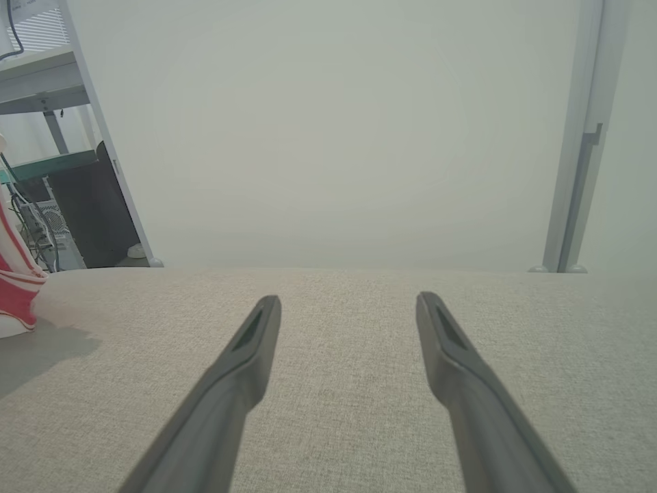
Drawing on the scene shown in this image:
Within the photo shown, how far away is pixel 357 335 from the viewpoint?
0.29 m

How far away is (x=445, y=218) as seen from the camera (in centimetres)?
69.3

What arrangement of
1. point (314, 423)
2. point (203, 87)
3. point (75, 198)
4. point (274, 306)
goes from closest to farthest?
point (274, 306) → point (314, 423) → point (203, 87) → point (75, 198)

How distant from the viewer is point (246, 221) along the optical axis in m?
0.83

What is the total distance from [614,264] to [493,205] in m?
0.27

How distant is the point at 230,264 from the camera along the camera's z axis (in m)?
0.90

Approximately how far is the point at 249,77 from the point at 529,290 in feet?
2.09

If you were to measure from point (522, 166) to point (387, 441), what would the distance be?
0.59m

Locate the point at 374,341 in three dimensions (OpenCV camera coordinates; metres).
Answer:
(0.039, 0.082, 0.285)

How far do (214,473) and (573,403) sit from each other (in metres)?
0.24

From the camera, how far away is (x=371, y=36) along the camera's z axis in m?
0.61

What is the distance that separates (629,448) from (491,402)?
0.19 m

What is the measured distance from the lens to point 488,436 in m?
0.06

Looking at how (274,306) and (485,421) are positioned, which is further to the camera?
(274,306)

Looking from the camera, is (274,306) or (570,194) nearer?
(274,306)

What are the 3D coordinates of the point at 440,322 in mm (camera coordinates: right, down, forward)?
(30, 20, 89)

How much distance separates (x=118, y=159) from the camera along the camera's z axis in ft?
2.85

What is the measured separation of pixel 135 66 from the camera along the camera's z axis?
0.76 metres

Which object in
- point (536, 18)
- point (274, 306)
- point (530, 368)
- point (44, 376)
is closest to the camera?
point (274, 306)

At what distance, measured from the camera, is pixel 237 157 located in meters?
0.78

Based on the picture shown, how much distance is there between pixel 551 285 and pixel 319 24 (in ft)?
1.90

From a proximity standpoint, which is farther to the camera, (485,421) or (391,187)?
(391,187)

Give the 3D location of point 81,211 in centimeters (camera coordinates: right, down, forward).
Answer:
(-105.6, -14.9, 149.6)
